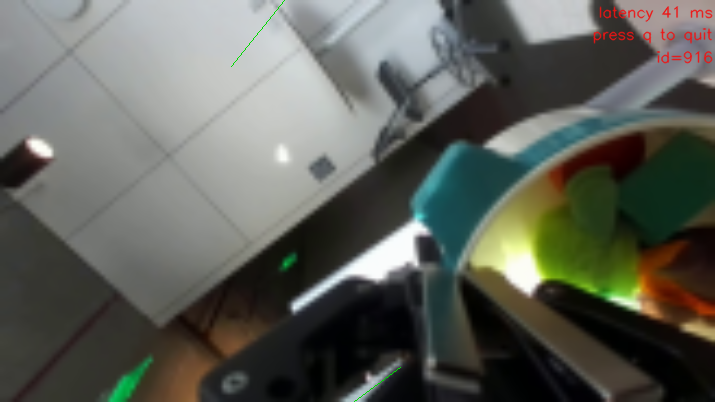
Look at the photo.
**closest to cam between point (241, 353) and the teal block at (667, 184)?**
It's point (241, 353).

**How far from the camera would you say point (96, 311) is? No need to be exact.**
Estimated at 3.1 metres.

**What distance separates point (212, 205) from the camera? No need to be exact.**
That's 3.3 metres.

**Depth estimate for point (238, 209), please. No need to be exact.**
3.3 metres from the camera.

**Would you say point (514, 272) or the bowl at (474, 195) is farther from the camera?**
I'd go with point (514, 272).

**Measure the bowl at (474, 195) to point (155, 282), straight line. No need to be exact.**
About 3.8 metres.

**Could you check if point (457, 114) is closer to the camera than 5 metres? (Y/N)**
Y

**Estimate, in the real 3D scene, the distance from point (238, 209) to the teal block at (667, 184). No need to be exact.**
3.4 metres

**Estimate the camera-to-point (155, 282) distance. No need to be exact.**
Close to 3.4 metres.

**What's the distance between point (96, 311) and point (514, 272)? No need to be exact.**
Looks like 3.7 metres.

